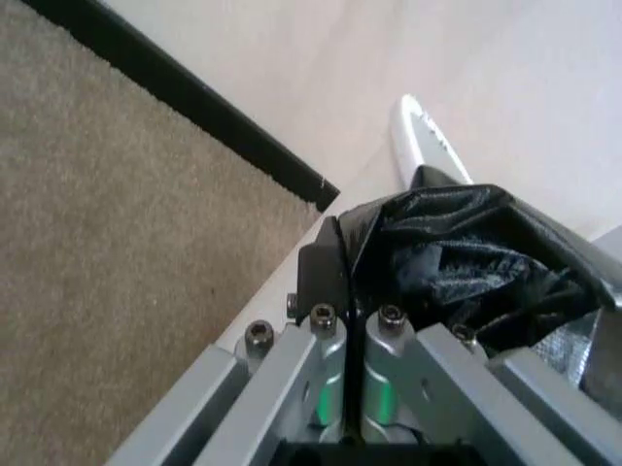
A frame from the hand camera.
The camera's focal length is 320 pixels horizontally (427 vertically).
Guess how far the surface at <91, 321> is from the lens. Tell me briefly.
28 centimeters or so.
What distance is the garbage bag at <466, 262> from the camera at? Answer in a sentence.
It's 11 centimeters away.
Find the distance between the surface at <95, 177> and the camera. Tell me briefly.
About 33 centimeters.
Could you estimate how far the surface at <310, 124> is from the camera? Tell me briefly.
Roughly 50 centimeters.
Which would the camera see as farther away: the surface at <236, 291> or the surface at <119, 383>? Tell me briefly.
the surface at <236, 291>
